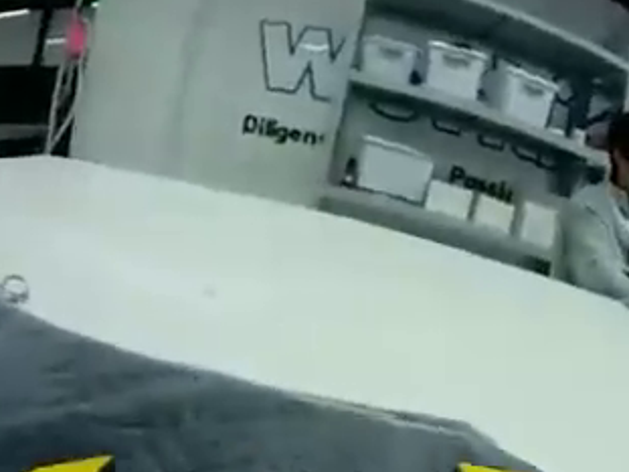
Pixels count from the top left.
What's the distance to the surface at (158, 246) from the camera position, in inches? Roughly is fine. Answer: Roughly 18 in from the viewpoint.
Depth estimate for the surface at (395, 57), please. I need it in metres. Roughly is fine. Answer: About 2.00 m.
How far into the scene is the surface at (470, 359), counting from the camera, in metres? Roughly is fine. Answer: Somewhere near 0.36 m.
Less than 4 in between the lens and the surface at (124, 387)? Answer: No.
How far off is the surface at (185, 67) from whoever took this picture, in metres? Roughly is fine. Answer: The depth is 2.38 m.
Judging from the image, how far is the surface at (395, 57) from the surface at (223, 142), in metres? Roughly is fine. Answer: That's roughly 1.18 m.
